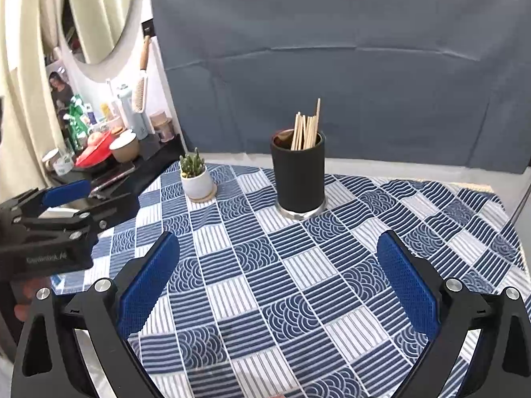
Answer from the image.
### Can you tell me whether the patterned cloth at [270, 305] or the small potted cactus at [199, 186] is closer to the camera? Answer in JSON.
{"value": "patterned cloth"}

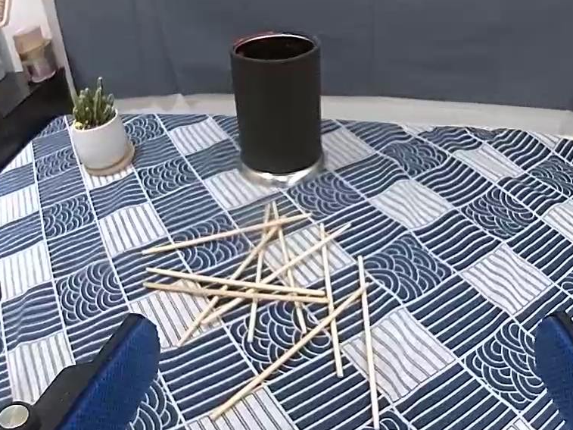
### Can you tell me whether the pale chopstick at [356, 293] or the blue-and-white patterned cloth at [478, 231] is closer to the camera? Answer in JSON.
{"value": "pale chopstick"}

